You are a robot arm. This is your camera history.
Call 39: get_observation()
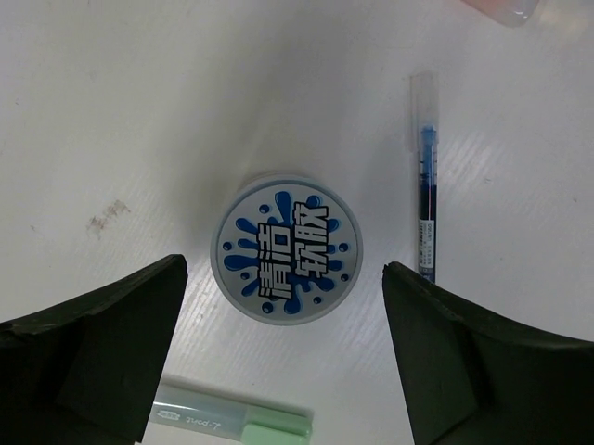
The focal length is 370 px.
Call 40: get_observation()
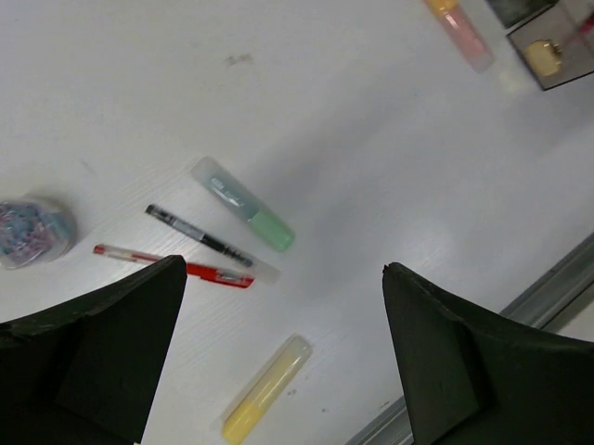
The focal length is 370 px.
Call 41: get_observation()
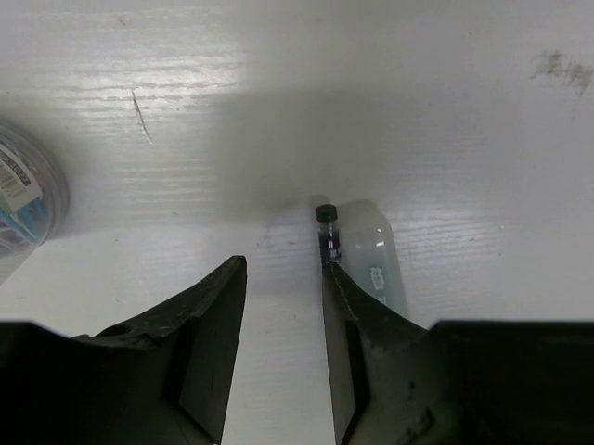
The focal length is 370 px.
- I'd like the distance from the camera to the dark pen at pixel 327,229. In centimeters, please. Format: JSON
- {"value_cm": 16.6}
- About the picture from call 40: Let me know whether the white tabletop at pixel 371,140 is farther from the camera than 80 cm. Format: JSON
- {"value": false}
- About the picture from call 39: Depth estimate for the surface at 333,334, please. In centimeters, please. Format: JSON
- {"value_cm": 23.5}
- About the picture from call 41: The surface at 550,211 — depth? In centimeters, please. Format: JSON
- {"value_cm": 17.5}
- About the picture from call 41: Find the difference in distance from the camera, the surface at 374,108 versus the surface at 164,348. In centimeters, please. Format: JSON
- {"value_cm": 8.7}
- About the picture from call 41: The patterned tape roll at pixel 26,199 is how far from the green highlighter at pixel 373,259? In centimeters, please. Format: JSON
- {"value_cm": 14.7}
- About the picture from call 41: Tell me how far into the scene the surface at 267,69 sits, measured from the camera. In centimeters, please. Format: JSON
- {"value_cm": 14.1}
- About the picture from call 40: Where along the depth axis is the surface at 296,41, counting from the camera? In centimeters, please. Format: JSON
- {"value_cm": 36.2}
